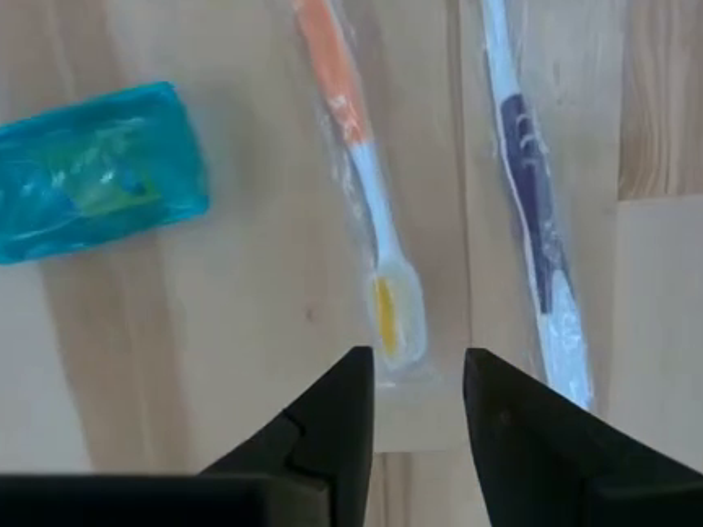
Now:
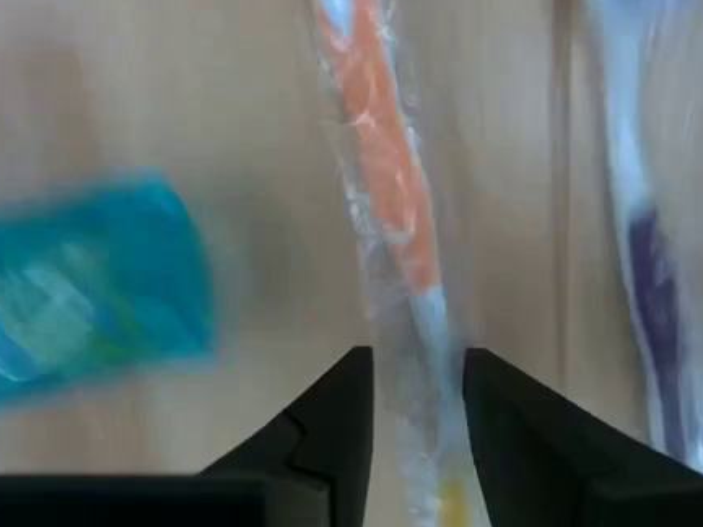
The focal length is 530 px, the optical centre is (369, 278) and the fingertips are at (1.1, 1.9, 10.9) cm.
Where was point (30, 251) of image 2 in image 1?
[71, 138]
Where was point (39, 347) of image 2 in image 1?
[88, 211]
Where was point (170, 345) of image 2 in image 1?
[181, 209]
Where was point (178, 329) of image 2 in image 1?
[187, 196]
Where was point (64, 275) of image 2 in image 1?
[99, 156]
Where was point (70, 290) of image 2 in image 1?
[106, 167]
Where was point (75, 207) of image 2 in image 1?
[103, 102]
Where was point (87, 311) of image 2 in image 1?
[121, 182]
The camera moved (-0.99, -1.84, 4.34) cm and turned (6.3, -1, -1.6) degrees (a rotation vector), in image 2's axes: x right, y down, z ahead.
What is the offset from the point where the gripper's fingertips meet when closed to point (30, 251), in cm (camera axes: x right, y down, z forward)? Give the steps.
Same point in image 1: (71, 138)
Lens distortion: small
Corrected for the turn = (71, 138) rotated by (-6.3, 1, 1.6) degrees = (93, 192)
Shift in x = 93 - 30 = 63 px
Pixels from centre = 93 - 369 = -276 px
Depth = (focal length * move right - pixels from centre * move ahead) / shift = (530 * (-0.99) - (-276) * 4.34) / 63 = (-524.7 - (-1197.84)) / 63 = 673.14 / 63 = 10.7 cm
Right of the camera = (x - centre x) * depth / focal length = (30 - 369) * 10.7 / 530 = -6.8 cm
Down from the camera = (y - centre y) * depth / focal length = (251 - 278) * 10.7 / 530 = -0.5 cm
Offset = (right, down, depth) - fingertips = (-6.8, -0.5, 10.7) - (1.1, 1.9, 10.9) = (-7.9, -2.4, -0.2) cm
Between the fingers? no
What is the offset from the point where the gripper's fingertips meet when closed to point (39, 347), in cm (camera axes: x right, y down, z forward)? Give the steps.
Same point in image 1: (88, 211)
Lens distortion: small
Corrected for the turn = (88, 211) rotated by (-6.3, 1, 1.6) degrees = (103, 262)
Shift in y = 262 - 347 = -85 px
Pixels from centre = 262 - 278 = -16 px
Depth = (focal length * move down - pixels from centre * move ahead) / shift = (530 * (-1.84) - (-16) * 4.34) / (-85) = (-975.2 - (-69.44)) / (-85) = -905.76 / (-85) = 10.7 cm
Right of the camera = (x - centre x) * depth / focal length = (39 - 369) * 10.7 / 530 = -6.7 cm
Down from the camera = (y - centre y) * depth / focal length = (347 - 278) * 10.7 / 530 = 1.4 cm
Offset = (right, down, depth) - fingertips = (-6.7, 1.4, 10.7) - (1.1, 1.9, 10.9) = (-7.8, -0.5, -0.2) cm
Between the fingers? no
